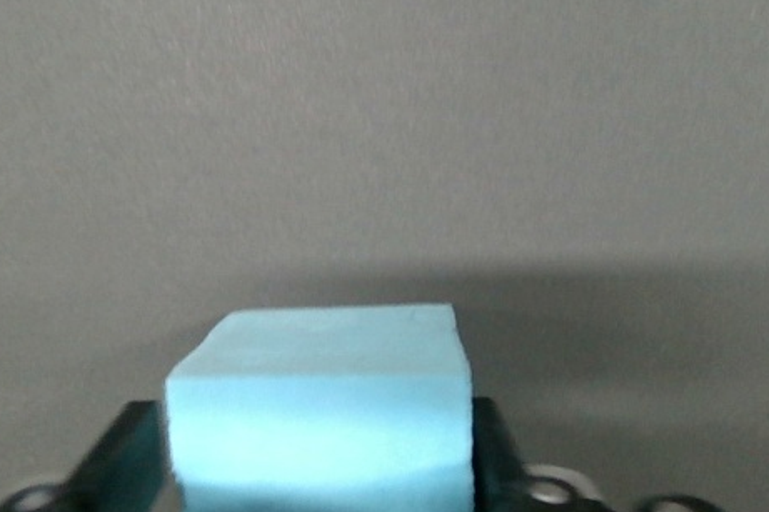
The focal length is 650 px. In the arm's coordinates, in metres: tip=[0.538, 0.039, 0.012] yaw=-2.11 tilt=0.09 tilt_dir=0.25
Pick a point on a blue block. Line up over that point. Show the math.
Blue block: pixel (316, 426)
Going straight down, the gripper lands at: (313, 451)
Offset right in the image ≈ 0.006 m
Offset up in the image ≈ 0.022 m
Image right, in the arm's axes = (cos(yaw), sin(yaw)) = (cos(-2.11), sin(-2.11)) = (-0.513, -0.858)
Image up, in the arm's axes = (-sin(yaw), cos(yaw)) = (0.858, -0.513)
Move = offset right * image right + offset up * image up = 0.006 * (-0.513, -0.858) + 0.022 * (0.858, -0.513) = (0.016, -0.016) m
New position = tip + move = (0.538, 0.039) + (0.016, -0.016) = (0.554, 0.023) m
Distance to move = sqrt(0.016^2 + (-0.016)^2) = 0.023 m
Lined up before moving (within 0.02 m)? 0.023 >= 0.02, so no
